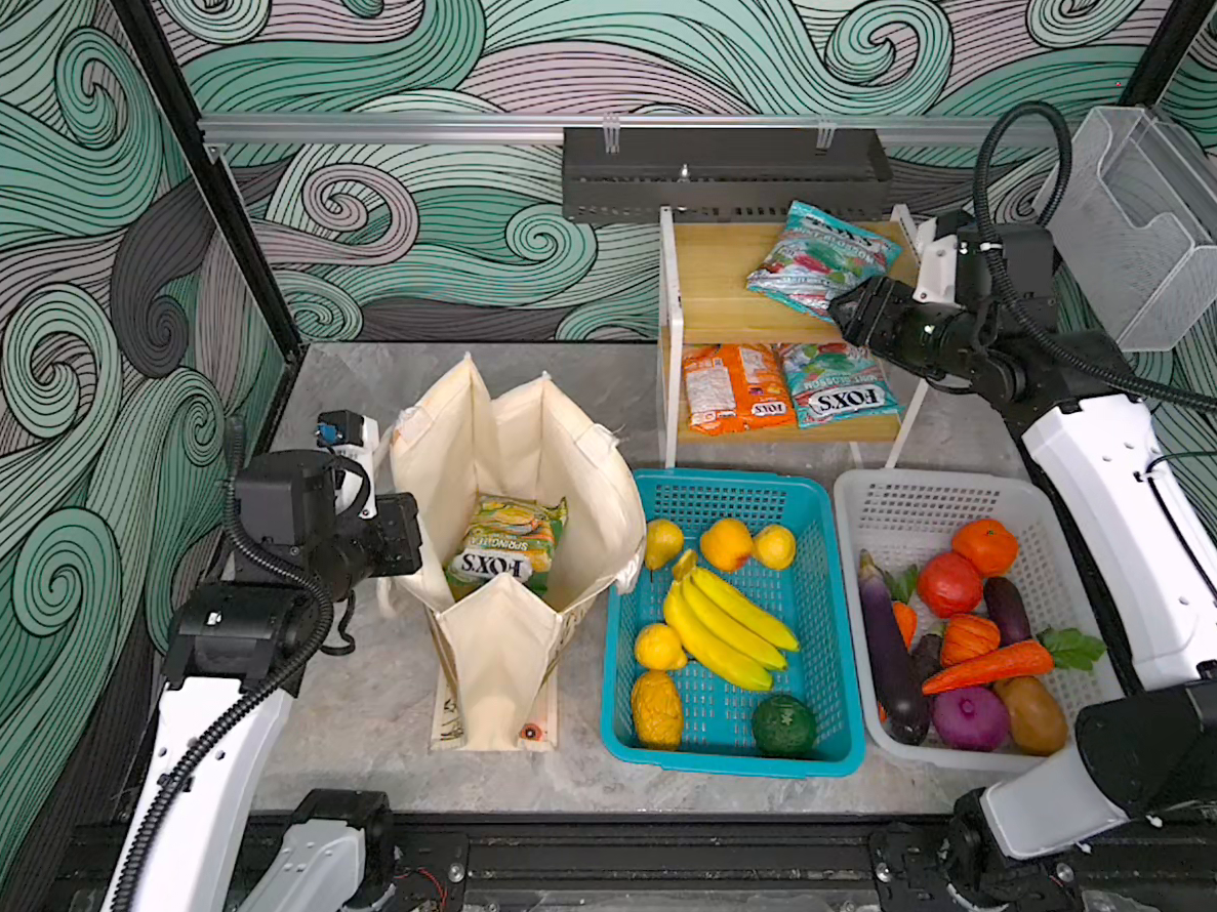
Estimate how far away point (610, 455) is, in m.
0.789
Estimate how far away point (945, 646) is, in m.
0.863
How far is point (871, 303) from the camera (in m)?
0.679
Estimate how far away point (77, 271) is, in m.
0.789
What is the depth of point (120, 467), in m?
0.858
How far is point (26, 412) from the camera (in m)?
0.718
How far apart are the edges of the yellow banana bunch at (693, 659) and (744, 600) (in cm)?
9.4
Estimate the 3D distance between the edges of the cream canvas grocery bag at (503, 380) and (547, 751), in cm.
41.9
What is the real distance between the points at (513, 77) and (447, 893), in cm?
92.1
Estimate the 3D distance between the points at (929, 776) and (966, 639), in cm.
15.3
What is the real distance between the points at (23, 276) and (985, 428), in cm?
122.0
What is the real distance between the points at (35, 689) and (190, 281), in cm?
51.6
